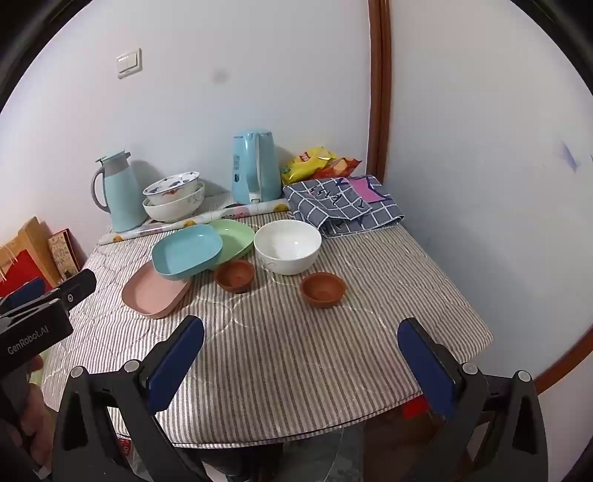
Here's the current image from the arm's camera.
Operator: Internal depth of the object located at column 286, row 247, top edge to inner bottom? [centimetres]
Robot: About 5 centimeters
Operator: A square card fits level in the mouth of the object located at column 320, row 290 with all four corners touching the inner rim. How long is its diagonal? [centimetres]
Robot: About 6 centimeters
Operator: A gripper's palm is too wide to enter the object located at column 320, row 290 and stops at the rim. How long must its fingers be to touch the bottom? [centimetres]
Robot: About 2 centimeters
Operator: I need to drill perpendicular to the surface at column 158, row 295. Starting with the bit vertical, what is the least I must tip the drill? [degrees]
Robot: About 6°
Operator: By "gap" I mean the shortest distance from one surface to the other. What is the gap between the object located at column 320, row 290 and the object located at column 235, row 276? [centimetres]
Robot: About 8 centimeters
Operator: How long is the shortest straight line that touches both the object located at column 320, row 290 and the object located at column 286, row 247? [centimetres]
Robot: About 1 centimeter
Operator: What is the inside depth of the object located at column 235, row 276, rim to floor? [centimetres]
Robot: About 2 centimeters
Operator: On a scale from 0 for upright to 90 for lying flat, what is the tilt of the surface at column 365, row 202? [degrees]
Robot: About 66°
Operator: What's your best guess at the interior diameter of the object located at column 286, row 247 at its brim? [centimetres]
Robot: About 12 centimeters
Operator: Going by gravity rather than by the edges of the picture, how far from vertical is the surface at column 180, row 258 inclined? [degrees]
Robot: About 85°
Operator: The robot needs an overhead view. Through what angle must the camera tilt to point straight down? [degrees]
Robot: About 53°
